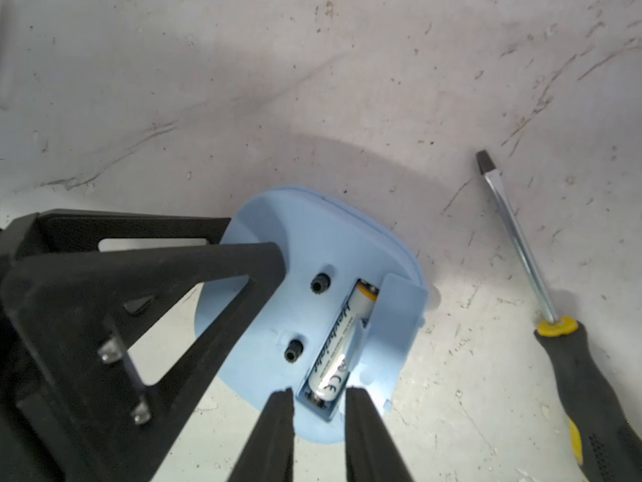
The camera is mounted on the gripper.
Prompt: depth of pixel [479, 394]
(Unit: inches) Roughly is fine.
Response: I'd estimate 6 in.

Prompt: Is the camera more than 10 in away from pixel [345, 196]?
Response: No.

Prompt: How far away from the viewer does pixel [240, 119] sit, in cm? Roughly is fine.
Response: I'd say 17 cm.

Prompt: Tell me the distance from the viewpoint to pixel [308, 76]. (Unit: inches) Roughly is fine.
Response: About 6 in.

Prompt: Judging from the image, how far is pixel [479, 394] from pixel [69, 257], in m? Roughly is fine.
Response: Best guess: 0.17 m.

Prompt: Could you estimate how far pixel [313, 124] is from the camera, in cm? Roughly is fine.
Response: I'd estimate 16 cm.

